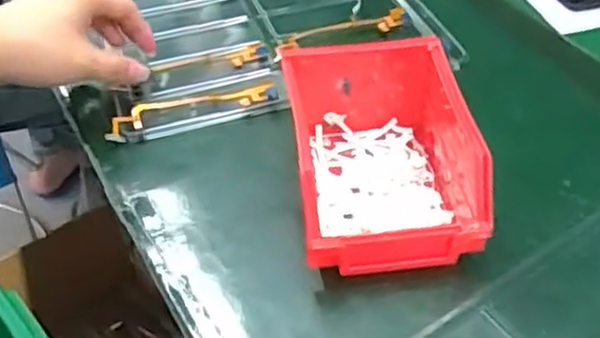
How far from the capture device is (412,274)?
1.331 ft

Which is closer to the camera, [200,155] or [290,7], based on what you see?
[200,155]

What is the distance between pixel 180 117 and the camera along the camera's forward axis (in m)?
0.525

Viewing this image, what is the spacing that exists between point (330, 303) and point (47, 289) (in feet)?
2.381

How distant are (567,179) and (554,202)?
28 mm

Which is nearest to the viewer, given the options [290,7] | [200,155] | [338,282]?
[338,282]

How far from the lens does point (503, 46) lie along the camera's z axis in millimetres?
585

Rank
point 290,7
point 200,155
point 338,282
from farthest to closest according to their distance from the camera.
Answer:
point 290,7
point 200,155
point 338,282

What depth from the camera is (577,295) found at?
1.310 ft

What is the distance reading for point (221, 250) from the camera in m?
0.434

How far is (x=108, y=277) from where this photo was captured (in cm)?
103.5

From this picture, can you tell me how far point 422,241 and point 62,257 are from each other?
2.413 feet

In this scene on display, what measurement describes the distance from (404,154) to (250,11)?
9.11 inches

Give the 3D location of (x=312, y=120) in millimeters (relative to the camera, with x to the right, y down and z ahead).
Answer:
(9, -33, 490)

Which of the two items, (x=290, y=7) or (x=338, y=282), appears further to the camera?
(x=290, y=7)

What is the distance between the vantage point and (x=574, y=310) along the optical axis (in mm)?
392

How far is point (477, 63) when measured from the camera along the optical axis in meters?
0.567

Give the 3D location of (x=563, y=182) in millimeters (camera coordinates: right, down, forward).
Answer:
(177, 10, 470)

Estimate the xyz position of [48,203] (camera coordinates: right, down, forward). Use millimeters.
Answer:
(-526, 72, 1478)

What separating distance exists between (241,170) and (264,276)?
9.4cm

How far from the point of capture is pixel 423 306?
1.277 ft

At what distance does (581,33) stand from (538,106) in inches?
5.47

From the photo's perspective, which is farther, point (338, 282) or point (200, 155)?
point (200, 155)
